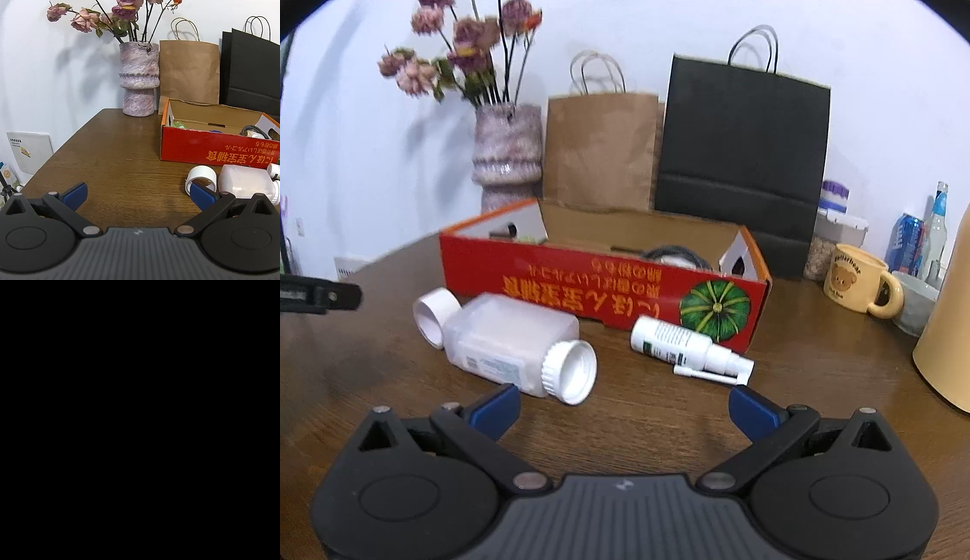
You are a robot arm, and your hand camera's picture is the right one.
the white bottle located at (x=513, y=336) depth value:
204 millimetres
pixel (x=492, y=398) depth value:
104 millimetres
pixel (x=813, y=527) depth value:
37 millimetres
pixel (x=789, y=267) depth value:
464 millimetres
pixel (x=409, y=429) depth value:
72 millimetres
